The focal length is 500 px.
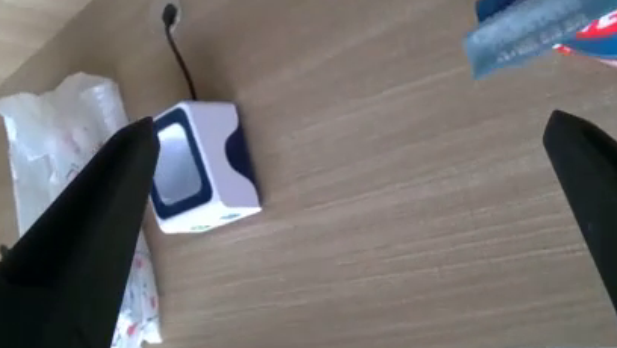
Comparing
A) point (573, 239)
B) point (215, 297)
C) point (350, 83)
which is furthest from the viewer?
point (215, 297)

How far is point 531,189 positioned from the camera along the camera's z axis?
0.35 m

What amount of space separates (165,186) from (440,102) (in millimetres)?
269

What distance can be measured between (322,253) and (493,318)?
0.500ft

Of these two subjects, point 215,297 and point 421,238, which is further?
point 215,297

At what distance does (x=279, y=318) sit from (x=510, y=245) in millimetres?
228

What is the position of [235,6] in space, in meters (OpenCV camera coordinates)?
(-0.078, -0.179, 0.520)

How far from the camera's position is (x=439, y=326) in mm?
385

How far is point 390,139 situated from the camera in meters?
0.41

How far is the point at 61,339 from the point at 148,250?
535 mm

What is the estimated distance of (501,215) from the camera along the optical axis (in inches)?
14.11

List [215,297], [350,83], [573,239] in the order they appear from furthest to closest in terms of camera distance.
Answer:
[215,297] > [350,83] > [573,239]

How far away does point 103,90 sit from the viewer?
60.4cm

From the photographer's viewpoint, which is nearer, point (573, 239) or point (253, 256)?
point (573, 239)

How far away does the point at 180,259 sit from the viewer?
0.56 m

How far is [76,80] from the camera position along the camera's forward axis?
2.010 ft

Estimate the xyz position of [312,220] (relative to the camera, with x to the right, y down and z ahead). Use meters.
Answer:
(0.003, 0.041, 0.455)

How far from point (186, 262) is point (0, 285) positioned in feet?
1.62

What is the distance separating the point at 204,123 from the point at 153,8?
23.3 centimetres

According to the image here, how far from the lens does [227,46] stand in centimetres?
52.6

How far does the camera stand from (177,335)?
0.56 meters

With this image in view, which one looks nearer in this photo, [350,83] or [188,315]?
[350,83]

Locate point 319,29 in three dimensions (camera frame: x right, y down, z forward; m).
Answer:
(0.011, -0.135, 0.454)
